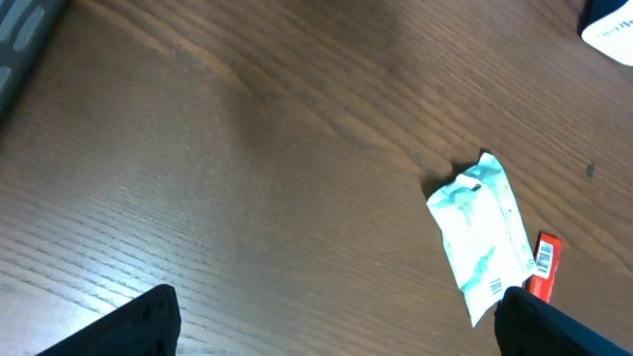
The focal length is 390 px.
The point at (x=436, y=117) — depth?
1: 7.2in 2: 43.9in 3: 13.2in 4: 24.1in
3
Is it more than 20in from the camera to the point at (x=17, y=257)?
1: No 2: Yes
1
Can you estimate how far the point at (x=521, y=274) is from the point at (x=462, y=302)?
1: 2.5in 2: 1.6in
1
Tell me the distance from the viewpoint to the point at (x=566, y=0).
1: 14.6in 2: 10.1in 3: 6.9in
1
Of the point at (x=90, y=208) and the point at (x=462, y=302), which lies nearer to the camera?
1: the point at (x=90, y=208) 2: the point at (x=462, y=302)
1
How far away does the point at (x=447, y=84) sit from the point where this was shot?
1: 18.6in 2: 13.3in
2
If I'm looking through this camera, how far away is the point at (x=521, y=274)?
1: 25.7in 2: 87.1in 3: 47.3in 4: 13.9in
4
